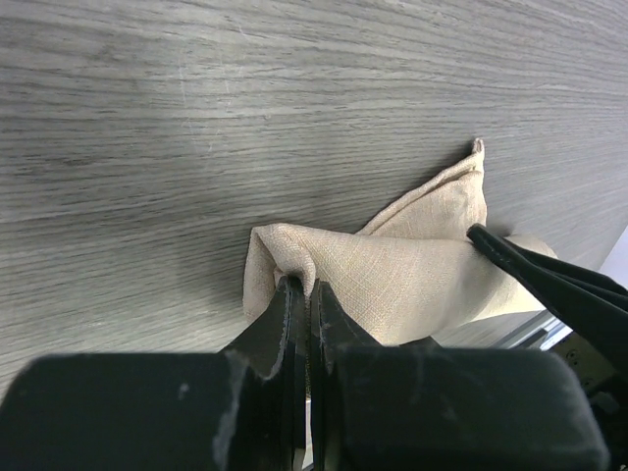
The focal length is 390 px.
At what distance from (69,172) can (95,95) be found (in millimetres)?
21

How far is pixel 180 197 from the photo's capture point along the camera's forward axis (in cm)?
11.9

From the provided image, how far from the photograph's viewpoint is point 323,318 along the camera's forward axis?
0.098 meters

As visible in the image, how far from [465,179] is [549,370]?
0.188 meters

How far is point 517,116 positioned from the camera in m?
0.222

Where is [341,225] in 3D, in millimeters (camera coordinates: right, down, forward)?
(12, -6, 174)

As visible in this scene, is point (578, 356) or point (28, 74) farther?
point (578, 356)

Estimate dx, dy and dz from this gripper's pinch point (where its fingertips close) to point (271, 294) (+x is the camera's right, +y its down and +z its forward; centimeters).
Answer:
(-1.4, 0.5, 0.5)

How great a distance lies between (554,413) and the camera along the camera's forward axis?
0.031 meters

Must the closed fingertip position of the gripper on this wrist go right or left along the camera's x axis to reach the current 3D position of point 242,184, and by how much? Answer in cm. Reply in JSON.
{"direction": "left", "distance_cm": 2.1}

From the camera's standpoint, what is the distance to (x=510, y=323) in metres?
0.461

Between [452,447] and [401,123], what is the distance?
6.01 inches

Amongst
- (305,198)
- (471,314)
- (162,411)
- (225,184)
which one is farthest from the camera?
(471,314)

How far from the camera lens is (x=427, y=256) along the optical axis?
186 millimetres

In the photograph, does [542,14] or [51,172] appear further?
[542,14]

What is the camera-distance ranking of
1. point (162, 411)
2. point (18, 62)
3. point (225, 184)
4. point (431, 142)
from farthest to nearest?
point (431, 142)
point (225, 184)
point (18, 62)
point (162, 411)

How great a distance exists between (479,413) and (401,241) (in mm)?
156

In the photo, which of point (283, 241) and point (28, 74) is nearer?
point (28, 74)

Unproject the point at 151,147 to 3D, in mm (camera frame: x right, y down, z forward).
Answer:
(-45, -25, 107)

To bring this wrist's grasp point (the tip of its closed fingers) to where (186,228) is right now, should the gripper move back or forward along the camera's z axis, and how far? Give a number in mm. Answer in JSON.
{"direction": "back", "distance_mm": 23}

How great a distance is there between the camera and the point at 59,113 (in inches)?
3.54

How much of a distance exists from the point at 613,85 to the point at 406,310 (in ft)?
0.853

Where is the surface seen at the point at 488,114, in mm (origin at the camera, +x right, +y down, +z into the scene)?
(92, -65, 202)

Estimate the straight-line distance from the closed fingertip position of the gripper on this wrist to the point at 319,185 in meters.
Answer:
0.039

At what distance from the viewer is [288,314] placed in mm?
101

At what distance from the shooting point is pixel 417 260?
181mm

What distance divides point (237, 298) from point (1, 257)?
3.12 inches
